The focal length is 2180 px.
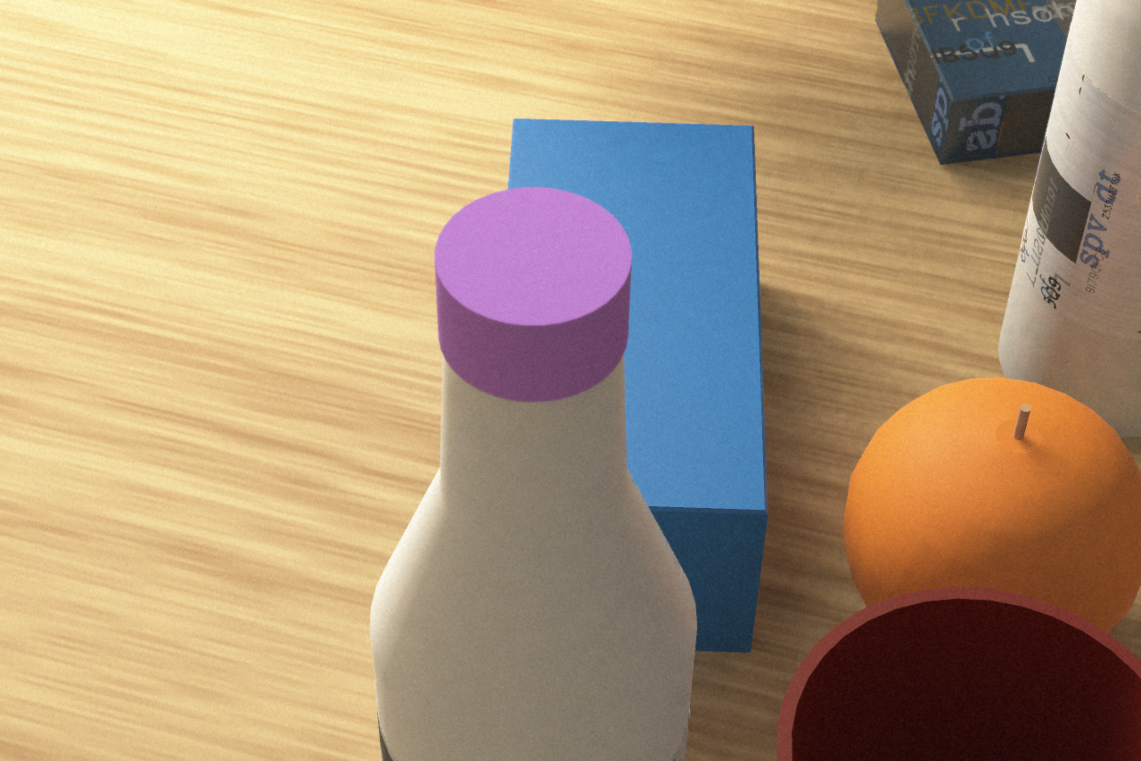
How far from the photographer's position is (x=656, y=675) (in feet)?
1.260

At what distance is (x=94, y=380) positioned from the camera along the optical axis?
624 mm

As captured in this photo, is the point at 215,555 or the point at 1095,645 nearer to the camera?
the point at 1095,645

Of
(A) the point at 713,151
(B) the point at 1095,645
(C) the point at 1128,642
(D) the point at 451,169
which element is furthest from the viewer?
(D) the point at 451,169

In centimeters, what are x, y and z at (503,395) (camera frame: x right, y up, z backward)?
(-1.0, -0.2, -33.3)

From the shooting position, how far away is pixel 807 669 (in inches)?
17.52

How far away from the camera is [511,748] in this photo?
1.244 feet

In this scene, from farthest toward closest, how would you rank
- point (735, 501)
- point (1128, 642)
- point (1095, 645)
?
point (1128, 642) > point (735, 501) > point (1095, 645)

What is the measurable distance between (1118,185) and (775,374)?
121 millimetres

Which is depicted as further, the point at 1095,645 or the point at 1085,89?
the point at 1085,89

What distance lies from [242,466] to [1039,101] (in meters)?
0.271

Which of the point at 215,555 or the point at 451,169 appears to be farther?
the point at 451,169

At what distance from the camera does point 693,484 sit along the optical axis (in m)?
0.525

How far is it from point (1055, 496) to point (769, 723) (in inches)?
3.70

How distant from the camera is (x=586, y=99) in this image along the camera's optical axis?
27.93 inches

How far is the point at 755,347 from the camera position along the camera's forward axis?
555mm

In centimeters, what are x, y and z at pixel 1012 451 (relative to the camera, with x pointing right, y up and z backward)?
(10.5, -1.7, -51.8)

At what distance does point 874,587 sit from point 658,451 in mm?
63

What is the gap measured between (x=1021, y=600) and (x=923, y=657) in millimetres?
25

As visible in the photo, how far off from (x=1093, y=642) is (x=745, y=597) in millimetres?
113

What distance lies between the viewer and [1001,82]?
675 mm

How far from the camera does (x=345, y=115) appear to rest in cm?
70.3

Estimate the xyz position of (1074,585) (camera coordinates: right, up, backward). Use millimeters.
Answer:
(119, -48, -513)
